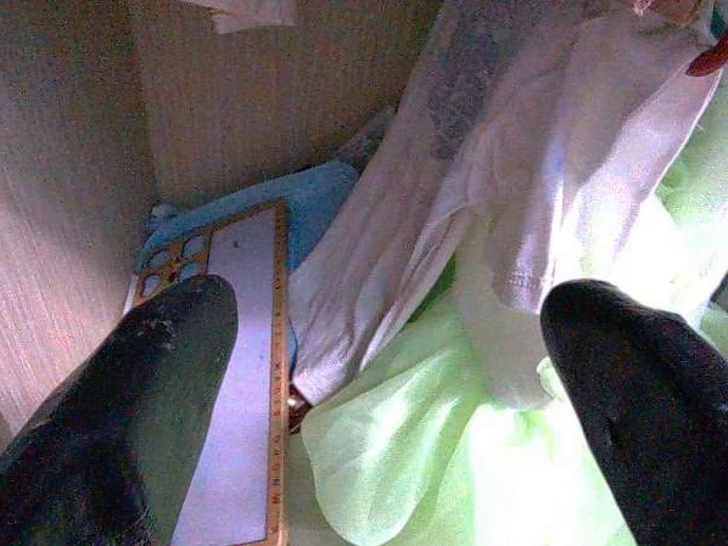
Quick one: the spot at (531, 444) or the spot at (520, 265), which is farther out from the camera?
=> spot at (531, 444)
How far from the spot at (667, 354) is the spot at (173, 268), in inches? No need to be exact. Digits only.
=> 23
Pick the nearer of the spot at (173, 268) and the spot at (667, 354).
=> spot at (667, 354)
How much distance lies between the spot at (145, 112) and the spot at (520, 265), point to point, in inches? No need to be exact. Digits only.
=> 20
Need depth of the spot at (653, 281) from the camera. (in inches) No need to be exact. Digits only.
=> 10
